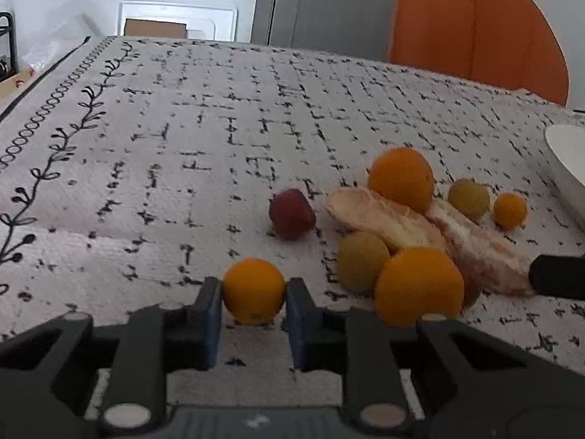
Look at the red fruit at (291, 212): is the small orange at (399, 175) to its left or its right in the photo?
Right.

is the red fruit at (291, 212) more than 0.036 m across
No.

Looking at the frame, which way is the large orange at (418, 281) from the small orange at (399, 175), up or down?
Down.

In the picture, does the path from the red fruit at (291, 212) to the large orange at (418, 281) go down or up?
Down.

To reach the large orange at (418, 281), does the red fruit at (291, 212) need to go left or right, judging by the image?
Right.

